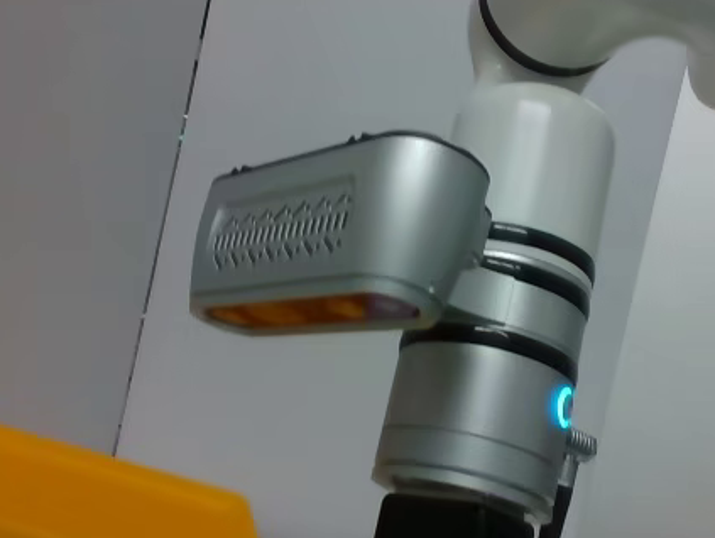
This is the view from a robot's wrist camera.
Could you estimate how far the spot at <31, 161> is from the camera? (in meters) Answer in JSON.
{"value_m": 0.691}
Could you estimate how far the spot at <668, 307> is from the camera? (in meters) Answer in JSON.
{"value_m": 2.683}
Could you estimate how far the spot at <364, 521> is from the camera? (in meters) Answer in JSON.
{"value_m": 0.865}
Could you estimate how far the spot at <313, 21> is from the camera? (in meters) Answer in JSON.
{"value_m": 0.886}
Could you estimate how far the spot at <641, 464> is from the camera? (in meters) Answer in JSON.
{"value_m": 2.692}
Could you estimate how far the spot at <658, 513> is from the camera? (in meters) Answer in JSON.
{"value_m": 2.679}
